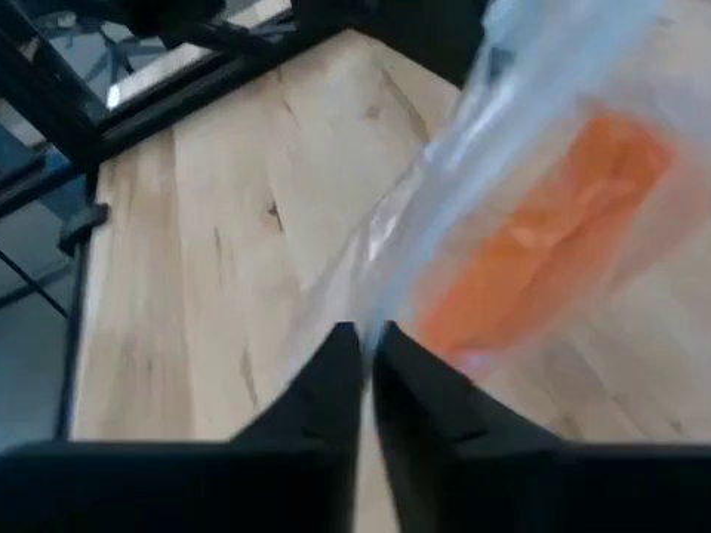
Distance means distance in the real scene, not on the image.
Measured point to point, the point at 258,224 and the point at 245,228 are 1.2 cm apart.
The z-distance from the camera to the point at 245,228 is 37.5 cm.
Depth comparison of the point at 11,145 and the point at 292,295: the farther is the point at 11,145.
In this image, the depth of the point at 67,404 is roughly 33.2 cm.
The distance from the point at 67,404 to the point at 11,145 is 104.7 cm.
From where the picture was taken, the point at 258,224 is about 37.2 cm away.
